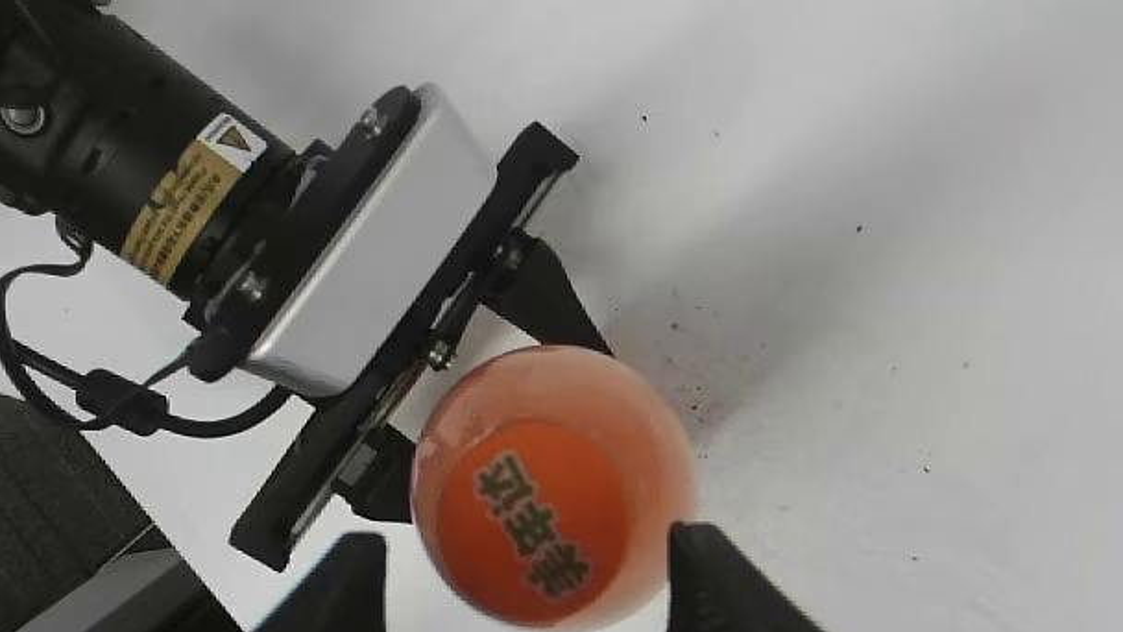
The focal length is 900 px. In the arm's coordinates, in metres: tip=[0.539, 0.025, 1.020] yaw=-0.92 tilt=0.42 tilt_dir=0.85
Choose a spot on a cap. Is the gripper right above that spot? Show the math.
Cap: at (536, 523)
Going straight down, the gripper lands at: (532, 582)
Gap right in the picture ≈ 0.000 m
Gap up in the picture ≈ 0.009 m
Picture right, in the arm's axes = (cos(yaw), sin(yaw)) = (cos(-0.92), sin(-0.92)) = (0.606, -0.796)
Picture up, in the arm's axes = (-sin(yaw), cos(yaw)) = (0.796, 0.606)
Move = gap right · picture right + gap up · picture up = 0.000 · (0.606, -0.796) + 0.009 · (0.796, 0.606) = (0.007, 0.005) m
Goal = tip + move = (0.539, 0.025) + (0.007, 0.005) = (0.546, 0.030) m
Length of the move = √(0.007² + 0.005²) = 0.009 m
Lined up (within 0.02 m)? 0.009 < 0.02, so yes
